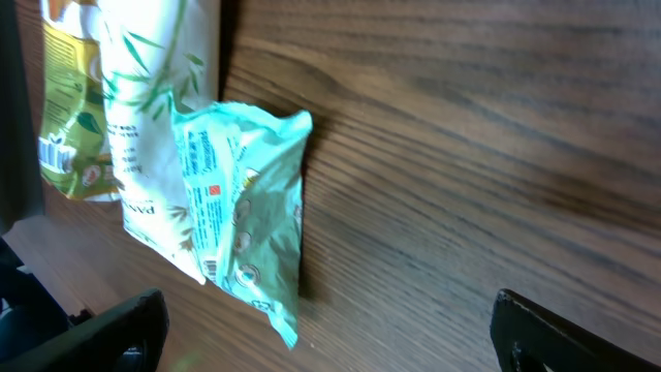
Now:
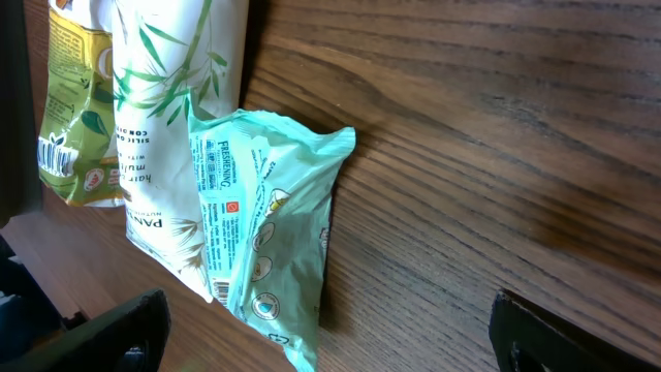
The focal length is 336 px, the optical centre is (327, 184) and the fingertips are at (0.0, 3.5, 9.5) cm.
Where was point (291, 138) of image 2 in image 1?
[259, 125]
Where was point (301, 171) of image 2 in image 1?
[267, 152]
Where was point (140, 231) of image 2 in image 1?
[136, 219]
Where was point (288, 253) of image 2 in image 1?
[266, 229]
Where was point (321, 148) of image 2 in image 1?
[283, 131]
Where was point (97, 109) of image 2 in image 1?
[91, 110]
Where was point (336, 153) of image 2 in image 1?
[296, 134]
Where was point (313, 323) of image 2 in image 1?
[292, 292]
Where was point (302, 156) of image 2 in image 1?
[268, 139]
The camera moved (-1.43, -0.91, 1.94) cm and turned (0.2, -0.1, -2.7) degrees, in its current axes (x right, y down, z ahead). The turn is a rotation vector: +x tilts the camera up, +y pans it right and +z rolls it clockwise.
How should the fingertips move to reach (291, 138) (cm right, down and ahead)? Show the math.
In image 1: (259, 125)
Lens distortion: small
Corrected for the turn = (259, 125) rotated by (-0.2, 0.1, 2.7) degrees = (262, 123)
Parallax in x = 262 - 291 = -29 px
Pixels from centre = 262 - 327 = -65 px
Depth = (focal length * move right - pixels from centre * move ahead) / parallax = (336 * (-1.43) - (-65) * 1.94) / (-29) = (-480.48 - (-126.1)) / (-29) = -354.38 / (-29) = 12.2 cm
Right of the camera = (x - centre x) * depth / focal length = (291 - 327) * 12.2 / 336 = -1.3 cm
Down from the camera = (y - centre y) * depth / focal length = (138 - 184) * 12.2 / 336 = -1.7 cm
From the fingertips = (right, down, depth) - fingertips = (-1.3, -1.7, 12.2) - (0.0, 3.5, 9.5) = (-1.3, -5.2, 2.7) cm
Is that point where the fingertips would close? no
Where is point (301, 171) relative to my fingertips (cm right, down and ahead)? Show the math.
In image 1: (267, 152)
Lens distortion: small
Corrected for the turn = (267, 152) rotated by (-0.2, 0.1, 2.7) degrees = (269, 150)
Parallax in x = 269 - 301 = -32 px
Pixels from centre = 269 - 327 = -58 px
Depth = (focal length * move right - pixels from centre * move ahead) / parallax = (336 * (-1.43) - (-58) * 1.94) / (-32) = (-480.48 - (-112.52)) / (-32) = -367.96 / (-32) = 11.5 cm
Right of the camera = (x - centre x) * depth / focal length = (301 - 327) * 11.5 / 336 = -0.9 cm
Down from the camera = (y - centre y) * depth / focal length = (171 - 184) * 11.5 / 336 = -0.4 cm
From the fingertips = (right, down, depth) - fingertips = (-0.9, -0.4, 11.5) - (0.0, 3.5, 9.5) = (-0.9, -3.9, 2.0) cm
Is that point where the fingertips would close? no
